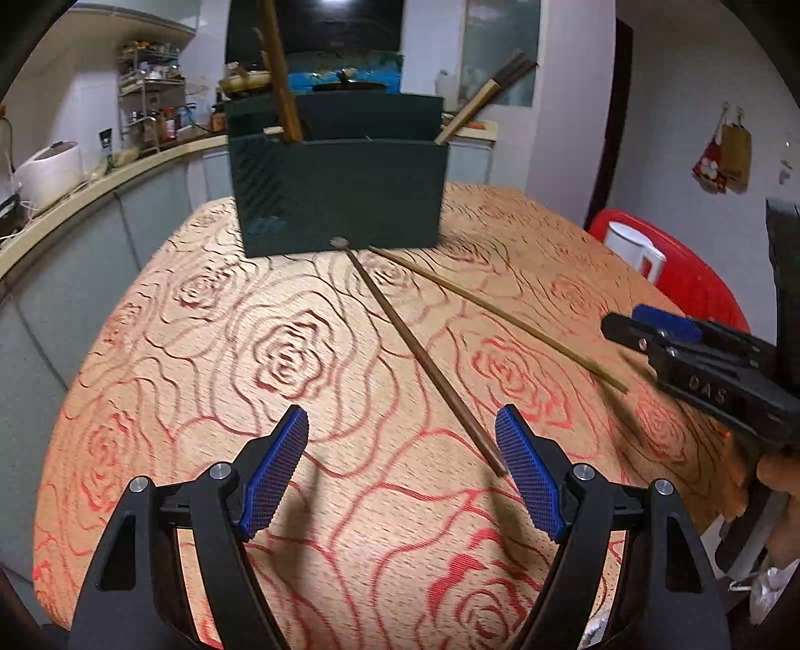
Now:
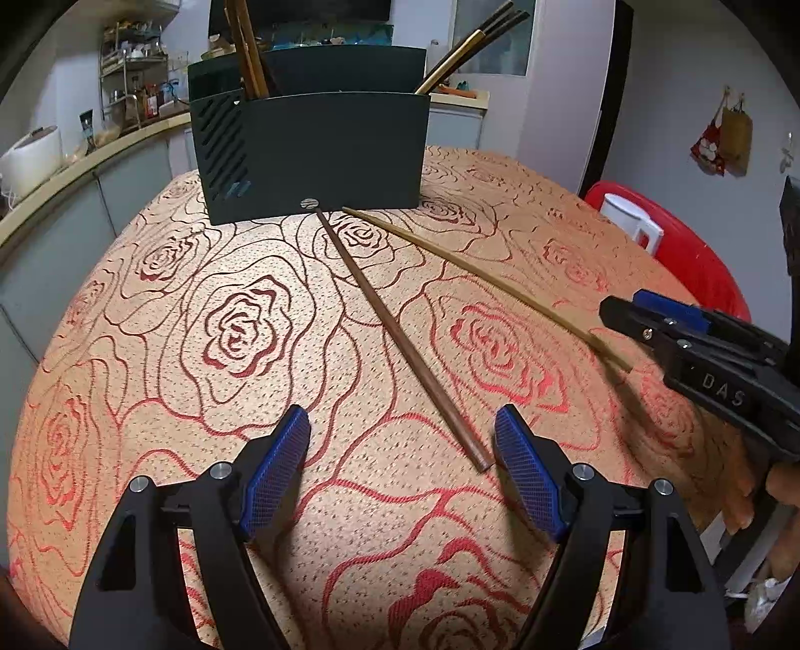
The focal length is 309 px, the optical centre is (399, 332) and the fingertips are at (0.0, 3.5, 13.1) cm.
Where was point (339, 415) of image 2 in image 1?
[383, 432]
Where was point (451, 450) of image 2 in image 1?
[476, 458]
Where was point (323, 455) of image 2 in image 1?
[371, 464]
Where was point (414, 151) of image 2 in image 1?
[433, 195]
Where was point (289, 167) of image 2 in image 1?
[321, 208]
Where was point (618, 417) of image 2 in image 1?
[616, 431]
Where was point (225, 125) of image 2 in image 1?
[262, 166]
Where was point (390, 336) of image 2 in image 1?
[421, 366]
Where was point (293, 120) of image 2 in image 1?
[326, 165]
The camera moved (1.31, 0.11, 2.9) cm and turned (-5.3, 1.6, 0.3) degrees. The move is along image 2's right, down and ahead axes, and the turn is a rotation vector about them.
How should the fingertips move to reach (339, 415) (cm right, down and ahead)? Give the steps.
In image 1: (383, 432)
Lens distortion: small
Without the rotation = (383, 432) rotated by (5.3, -1.6, -0.3) degrees = (375, 402)
Shift in x = 375 - 339 = 36 px
Pixels from centre = 375 - 399 = -24 px
Depth = (focal length × move right - pixels from centre × move ahead) / shift = (309 × 1.31 - (-24) × 2.9) / 36 = (404.79 - (-69.6)) / 36 = 474.39 / 36 = 13.2 cm
Right of the camera ≈ -2.7 cm
Down from the camera ≈ 3.7 cm
From the fingertips = (right, down, depth) - fingertips = (-2.7, 3.7, 13.2) - (0.0, 3.5, 13.1) = (-2.7, 0.2, 0.1) cm
Between the fingers? maybe
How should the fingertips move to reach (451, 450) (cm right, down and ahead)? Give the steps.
In image 1: (476, 458)
Lens distortion: too large to triangulate
Depth by eye ≈ 12.0 cm
Right of the camera ≈ 2.2 cm
Down from the camera ≈ 4.9 cm
From the fingertips = (right, down, depth) - fingertips = (2.2, 4.9, 12.0) - (0.0, 3.5, 13.1) = (2.2, 1.4, -1.1) cm
Between the fingers? maybe
